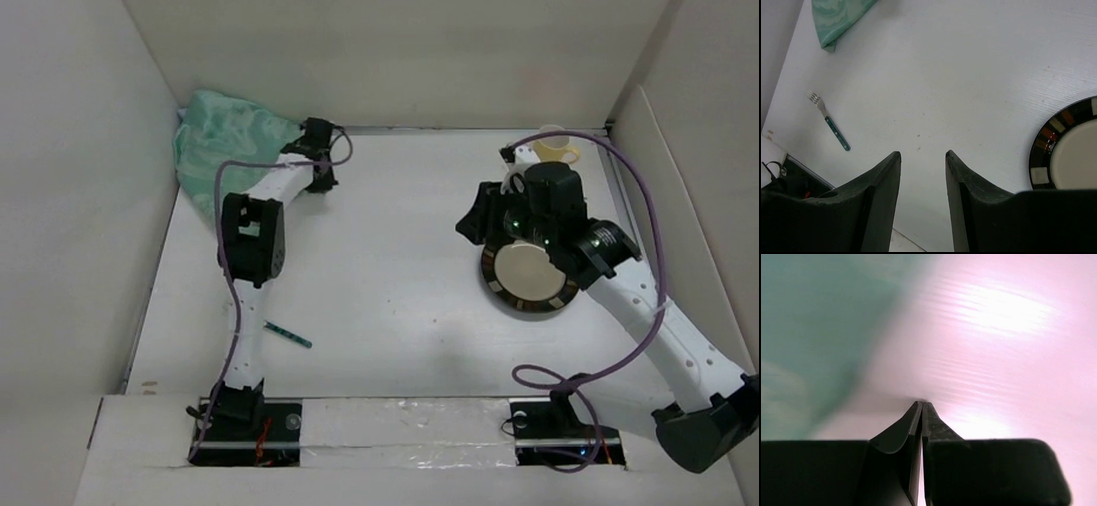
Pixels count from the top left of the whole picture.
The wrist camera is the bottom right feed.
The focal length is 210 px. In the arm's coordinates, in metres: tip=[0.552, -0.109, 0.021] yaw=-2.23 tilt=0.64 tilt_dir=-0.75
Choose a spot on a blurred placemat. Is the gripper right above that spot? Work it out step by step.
Blurred placemat: at (818, 332)
Spot straight below the gripper: (922, 405)
Offset right in the picture ≈ -0.063 m
Offset up in the picture ≈ 0.052 m
Picture right, in the arm's axes = (cos(yaw), sin(yaw)) = (cos(-2.23), sin(-2.23)) = (-0.612, -0.790)
Picture up, in the arm's axes = (-sin(yaw), cos(yaw)) = (0.790, -0.612)
Move = offset right × picture right + offset up × picture up = -0.063 × (-0.612, -0.790) + 0.052 × (0.790, -0.612) = (0.080, 0.018) m
Target = tip + move = (0.552, -0.109) + (0.080, 0.018) = (0.632, -0.091) m
Distance to move = √(0.080² + 0.018²) = 0.082 m
Lined up (within 0.02 m)? 0.082 ≥ 0.02, so no
